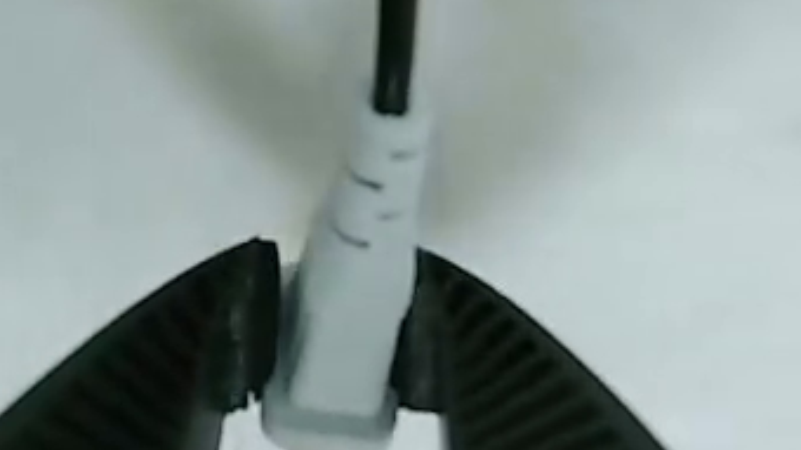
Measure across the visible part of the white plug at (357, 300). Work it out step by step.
Actual span ≈ 1.4 cm
Opposite edges: (290, 291), (409, 308)
Span in the image = sqrt((409 - 290)^2 + (308 - 291)^2) = 120 px
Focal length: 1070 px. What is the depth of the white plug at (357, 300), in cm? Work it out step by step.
Distance from the camera = focal length * actual span / span in the image = 1070 * 1.4 / 120 = 12.5 cm
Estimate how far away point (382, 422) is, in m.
0.124
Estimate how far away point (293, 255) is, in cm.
14.0
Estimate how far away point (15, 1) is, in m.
0.125
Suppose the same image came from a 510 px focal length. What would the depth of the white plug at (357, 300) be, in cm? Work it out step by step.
Distance from the camera = focal length * actual span / span in the image = 510 * 1.4 / 120 = 6.0 cm
